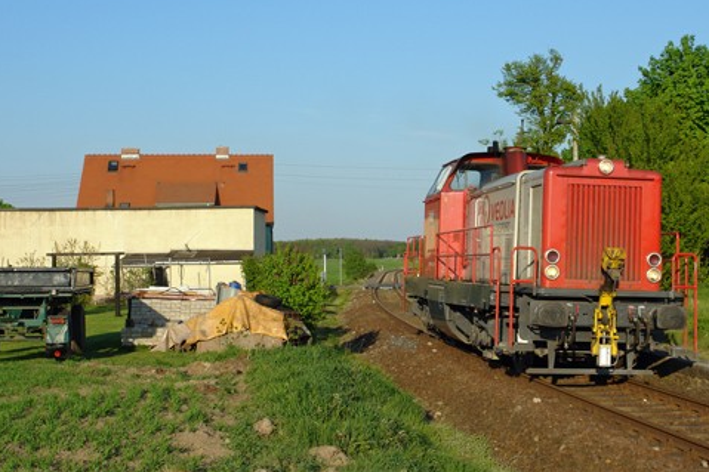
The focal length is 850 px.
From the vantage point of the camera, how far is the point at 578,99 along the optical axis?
148 ft

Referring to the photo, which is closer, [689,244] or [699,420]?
[699,420]

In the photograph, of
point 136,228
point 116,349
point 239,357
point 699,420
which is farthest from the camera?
point 136,228

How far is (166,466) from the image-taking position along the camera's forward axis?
744 cm

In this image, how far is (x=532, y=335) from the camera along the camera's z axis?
12.1 meters

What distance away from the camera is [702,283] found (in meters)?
32.8

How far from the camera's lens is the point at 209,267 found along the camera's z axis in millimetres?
38508

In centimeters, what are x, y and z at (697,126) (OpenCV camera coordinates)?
(1720, -548, 4141)

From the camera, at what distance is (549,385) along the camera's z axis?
1256 cm

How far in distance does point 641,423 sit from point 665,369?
15.6ft

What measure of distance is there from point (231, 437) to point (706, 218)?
22540 millimetres

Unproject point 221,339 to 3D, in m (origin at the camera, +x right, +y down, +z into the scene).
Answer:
(-2.36, 1.84, 15.43)

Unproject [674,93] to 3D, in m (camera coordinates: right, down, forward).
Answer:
(16.15, -7.17, 41.80)

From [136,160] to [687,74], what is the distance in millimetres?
35150

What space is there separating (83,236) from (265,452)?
36918 mm

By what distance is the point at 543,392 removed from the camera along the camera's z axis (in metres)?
12.0

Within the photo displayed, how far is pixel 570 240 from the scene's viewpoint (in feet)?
39.5

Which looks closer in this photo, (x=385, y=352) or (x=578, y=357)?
(x=578, y=357)

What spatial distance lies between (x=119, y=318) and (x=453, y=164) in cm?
1263

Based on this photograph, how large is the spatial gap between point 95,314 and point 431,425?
19863 mm

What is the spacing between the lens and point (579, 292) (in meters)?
11.5

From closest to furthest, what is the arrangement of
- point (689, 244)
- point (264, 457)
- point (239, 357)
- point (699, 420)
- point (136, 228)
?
point (264, 457), point (699, 420), point (239, 357), point (689, 244), point (136, 228)
